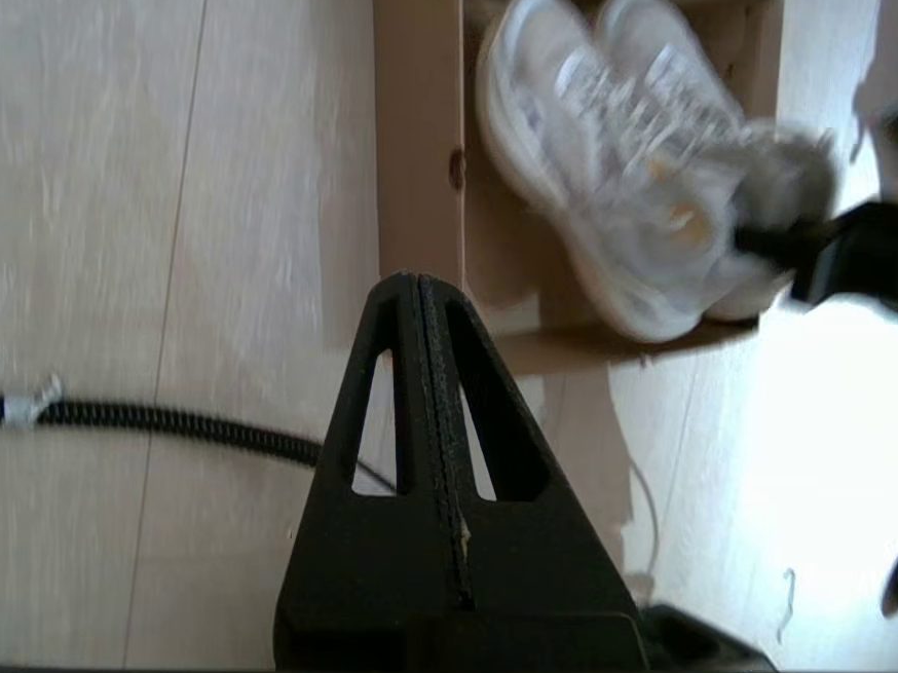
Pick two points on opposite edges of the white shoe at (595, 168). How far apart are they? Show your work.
Physical size: about 25.5 cm
Edge pixels: (480, 54), (722, 294)
Size in pixels = sqrt((722 - 480)^2 + (294 - 54)^2) = 341 px
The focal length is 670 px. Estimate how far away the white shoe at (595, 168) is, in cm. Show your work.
Depth = focal length * physical size / size in pixels = 670 * 25.5 / 341 = 50.1 cm
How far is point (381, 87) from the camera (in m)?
0.529
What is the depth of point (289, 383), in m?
0.554
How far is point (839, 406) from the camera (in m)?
0.919
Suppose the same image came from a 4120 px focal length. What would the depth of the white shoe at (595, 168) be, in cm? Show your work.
Depth = focal length * physical size / size in pixels = 4120 * 25.5 / 341 = 308.1 cm
